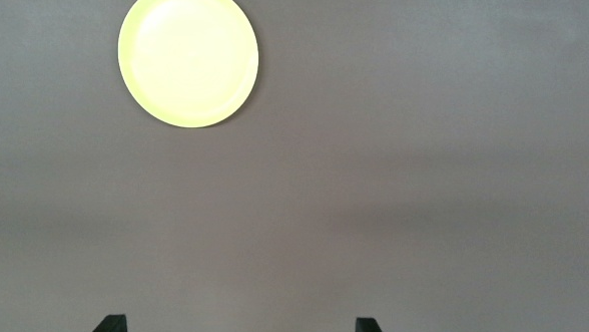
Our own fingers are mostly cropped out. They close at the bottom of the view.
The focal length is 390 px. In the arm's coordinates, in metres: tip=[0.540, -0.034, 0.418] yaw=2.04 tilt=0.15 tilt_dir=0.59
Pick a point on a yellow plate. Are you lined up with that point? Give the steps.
Yellow plate: pixel (186, 48)
Where the gripper would land: (255, 151)
Error right in the picture ~ -0.089 m
Error up in the picture ~ 0.143 m
Picture right, in the arm's axes = (cos(yaw), sin(yaw)) = (cos(2.04), sin(2.04)) = (-0.452, 0.892)
Picture up, in the arm's axes = (-sin(yaw), cos(yaw)) = (-0.892, -0.452)
Move = error right * picture right + error up * picture up = -0.089 * (-0.452, 0.892) + 0.143 * (-0.892, -0.452) = (-0.087, -0.144) m
Target = tip + move = (0.540, -0.034) + (-0.087, -0.144) = (0.453, -0.178) m
Length of the move = sqrt((-0.087)**2 + (-0.144)**2) = 0.168 m
Lined up (within 0.02 m)? 0.168 >= 0.02, so no
